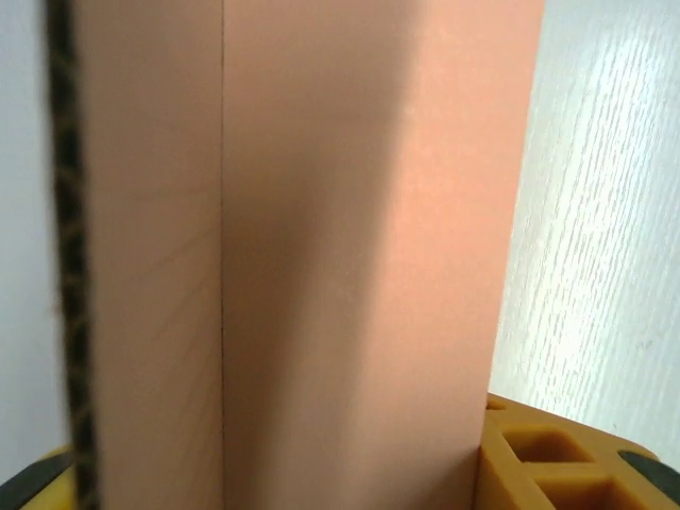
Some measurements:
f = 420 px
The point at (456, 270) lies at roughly 6.2 cm from the camera.
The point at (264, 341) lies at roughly 6.4 cm from the camera.
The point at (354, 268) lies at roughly 6.1 cm from the camera.
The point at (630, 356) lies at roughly 16.3 cm from the camera.
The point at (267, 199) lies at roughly 6.1 cm from the camera.
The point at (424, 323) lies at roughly 6.3 cm from the camera.
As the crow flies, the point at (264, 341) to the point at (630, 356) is 16.3 cm.
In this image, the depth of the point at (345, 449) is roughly 6.6 cm.
